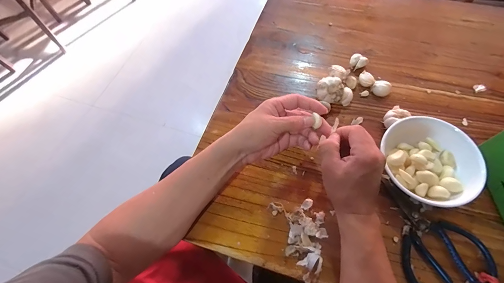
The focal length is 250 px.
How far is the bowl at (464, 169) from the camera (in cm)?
40.6
